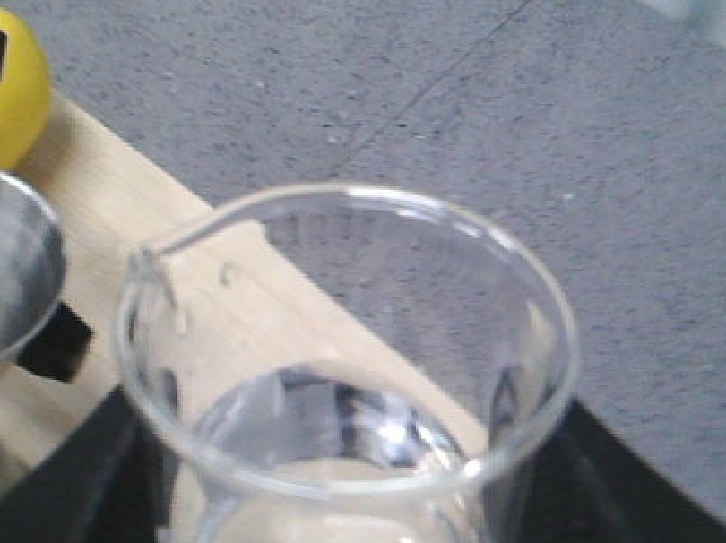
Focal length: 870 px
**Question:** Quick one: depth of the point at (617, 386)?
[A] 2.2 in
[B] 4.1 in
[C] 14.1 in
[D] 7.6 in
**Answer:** C

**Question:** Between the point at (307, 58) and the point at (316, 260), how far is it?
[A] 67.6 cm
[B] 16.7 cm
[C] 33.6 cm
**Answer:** C

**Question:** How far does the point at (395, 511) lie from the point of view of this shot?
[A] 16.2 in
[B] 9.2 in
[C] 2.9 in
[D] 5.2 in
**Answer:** D

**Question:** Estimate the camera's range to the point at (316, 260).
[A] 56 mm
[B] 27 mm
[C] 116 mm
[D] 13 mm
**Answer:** C

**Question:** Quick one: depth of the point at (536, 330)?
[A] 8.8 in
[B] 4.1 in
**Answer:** B

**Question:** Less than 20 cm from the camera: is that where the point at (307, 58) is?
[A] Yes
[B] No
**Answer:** B

